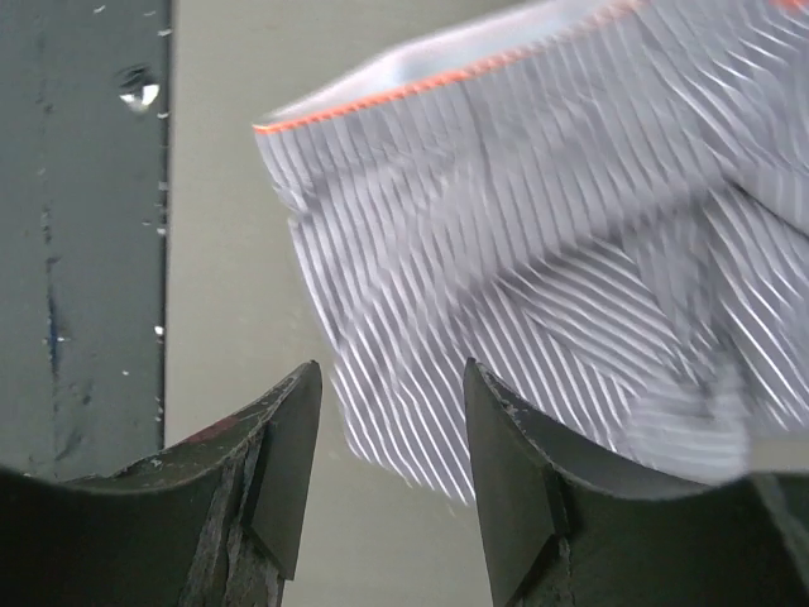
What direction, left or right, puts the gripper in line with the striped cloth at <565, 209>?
Confirmed: right.
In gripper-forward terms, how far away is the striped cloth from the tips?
Around 103 millimetres to go.
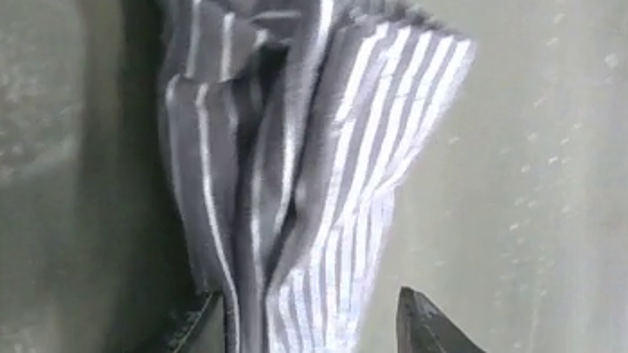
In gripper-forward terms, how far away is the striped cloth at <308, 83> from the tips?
Around 30 millimetres to go.
